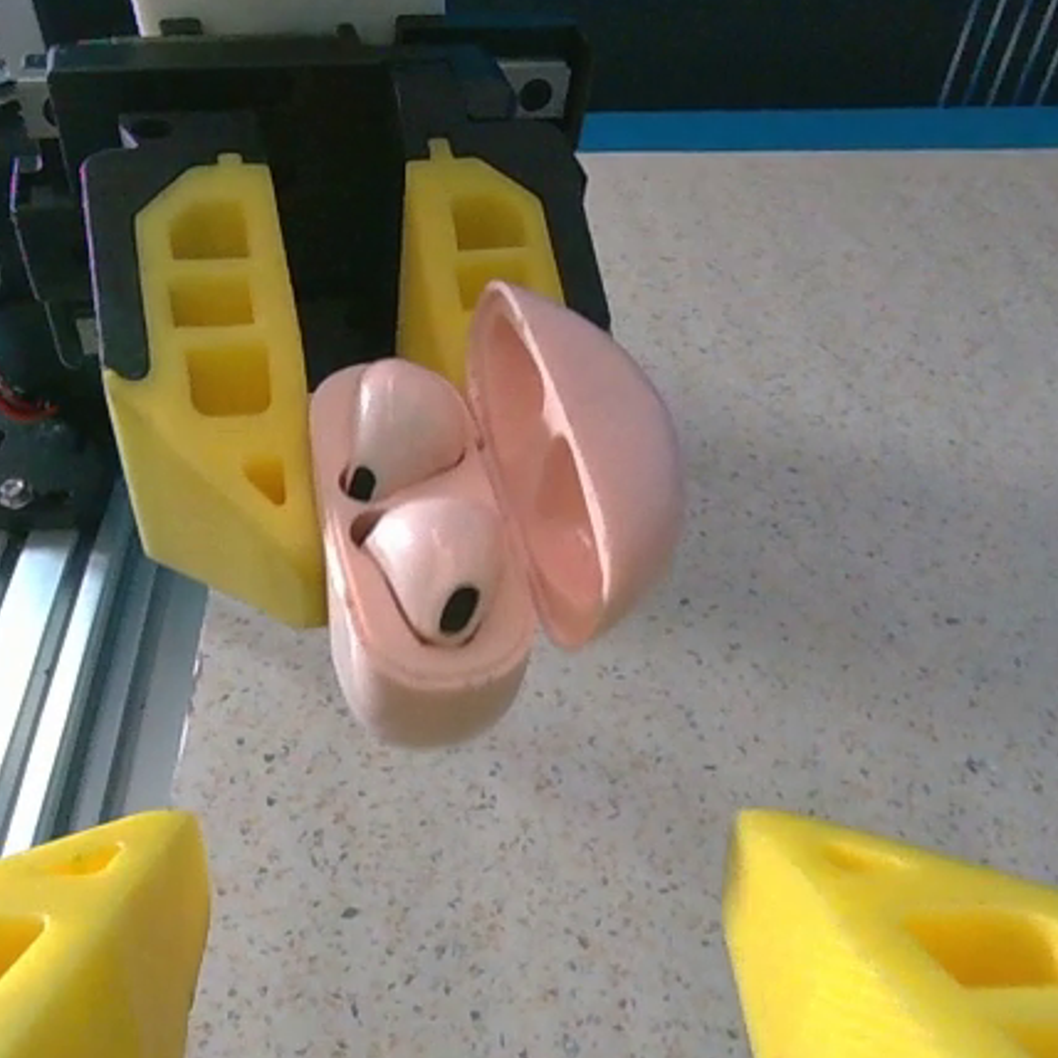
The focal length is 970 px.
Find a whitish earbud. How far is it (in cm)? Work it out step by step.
Position in the image: (409, 428)
Edges: (402, 489), (420, 367)
Apparent size = √((420 − 402)² + (489 − 367)²) = 123 px
Actual size ≈ 1.4 cm
Distance from the camera = focal length × actual size / apparent size = 970 × 1.4 / 123 = 11.0 cm
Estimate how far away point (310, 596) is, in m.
0.119
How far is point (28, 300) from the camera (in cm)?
40.8
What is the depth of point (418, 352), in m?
0.145
